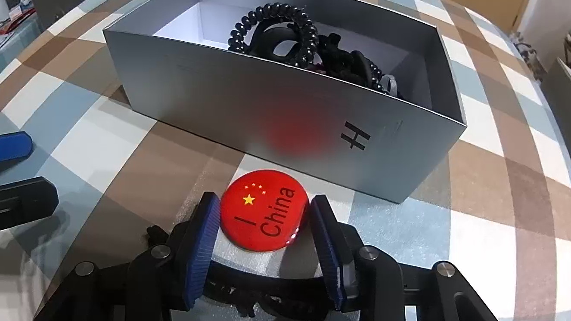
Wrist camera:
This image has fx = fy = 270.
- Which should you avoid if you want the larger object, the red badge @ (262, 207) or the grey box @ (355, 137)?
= the red badge
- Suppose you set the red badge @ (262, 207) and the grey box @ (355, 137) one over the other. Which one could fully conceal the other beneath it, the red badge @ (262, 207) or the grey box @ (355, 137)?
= the grey box
